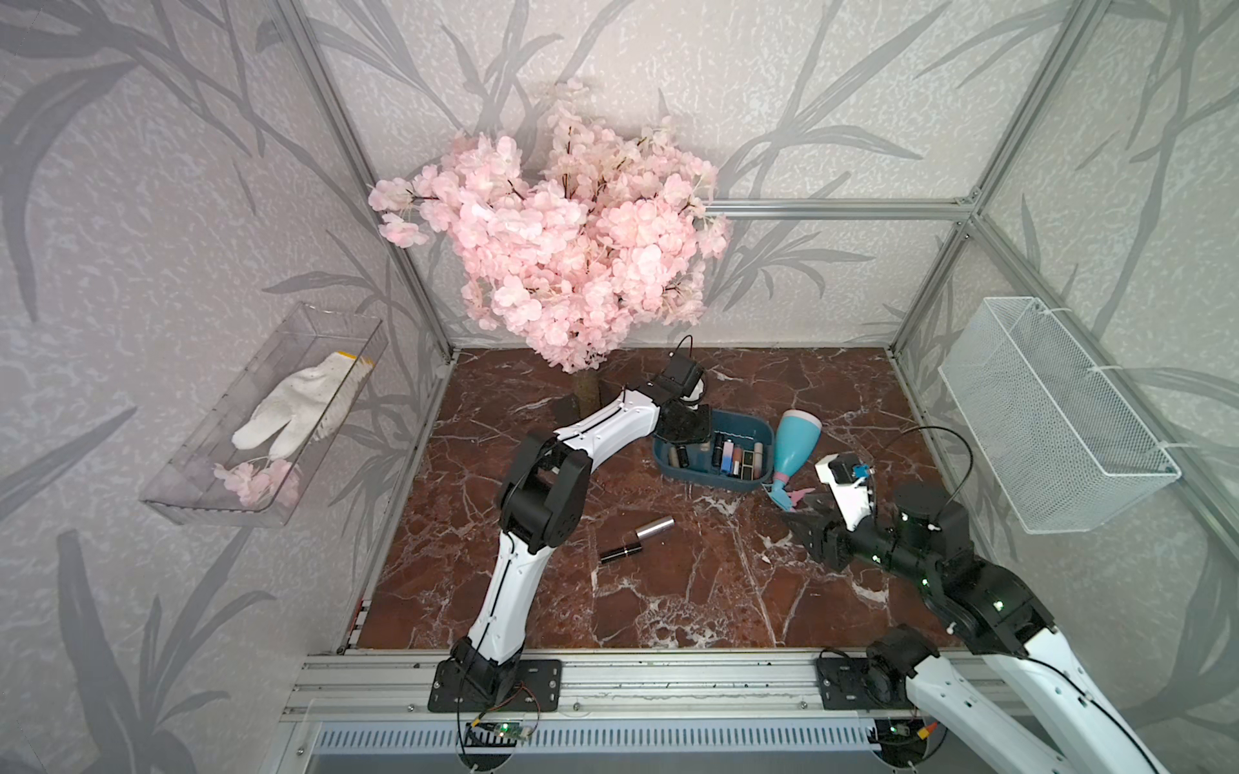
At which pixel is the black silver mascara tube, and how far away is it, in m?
(626, 551), 0.875 m
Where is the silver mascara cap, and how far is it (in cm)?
(663, 525), 91.0 cm
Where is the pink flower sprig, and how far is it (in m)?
(279, 482), 0.571 m
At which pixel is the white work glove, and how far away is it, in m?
(307, 406), 0.686 m
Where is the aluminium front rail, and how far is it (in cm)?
(594, 686), 76.1 cm
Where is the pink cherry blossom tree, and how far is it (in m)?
(576, 243), 0.680 m
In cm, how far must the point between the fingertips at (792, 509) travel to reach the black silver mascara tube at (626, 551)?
32.9
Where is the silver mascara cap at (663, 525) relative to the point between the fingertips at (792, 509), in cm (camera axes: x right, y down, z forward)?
-18.7, 8.3, 20.6
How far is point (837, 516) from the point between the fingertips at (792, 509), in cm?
10.4
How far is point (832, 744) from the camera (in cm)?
70.6
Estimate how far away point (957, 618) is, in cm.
48.2
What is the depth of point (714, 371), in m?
1.19
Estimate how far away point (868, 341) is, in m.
1.26
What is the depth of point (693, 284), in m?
0.77
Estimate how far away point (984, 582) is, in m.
0.49
